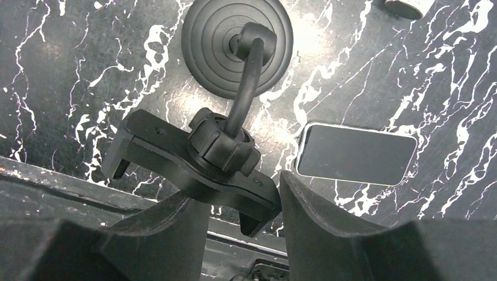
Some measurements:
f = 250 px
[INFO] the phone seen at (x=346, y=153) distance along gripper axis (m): 0.119
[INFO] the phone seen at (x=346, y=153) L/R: right
